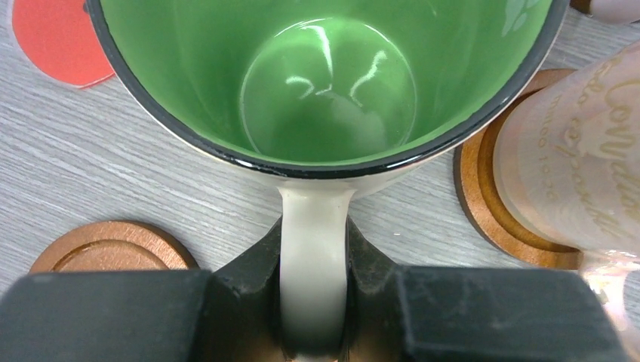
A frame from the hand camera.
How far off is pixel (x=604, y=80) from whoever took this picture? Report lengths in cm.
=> Pixel (x=604, y=80) sits about 10.7 centimetres away.
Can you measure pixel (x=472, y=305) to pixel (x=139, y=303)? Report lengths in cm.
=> Roughly 3.3 centimetres.
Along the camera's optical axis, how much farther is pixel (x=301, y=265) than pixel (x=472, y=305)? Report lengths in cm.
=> Looks like 4.3 centimetres.
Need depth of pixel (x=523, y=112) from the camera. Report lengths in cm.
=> I'd estimate 15.7 centimetres.
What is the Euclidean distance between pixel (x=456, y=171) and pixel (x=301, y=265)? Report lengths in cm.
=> Approximately 13.7 centimetres.
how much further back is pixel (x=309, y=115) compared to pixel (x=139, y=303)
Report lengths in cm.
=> Looks like 13.5 centimetres.
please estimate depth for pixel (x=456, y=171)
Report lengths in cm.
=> That's 18.2 centimetres.
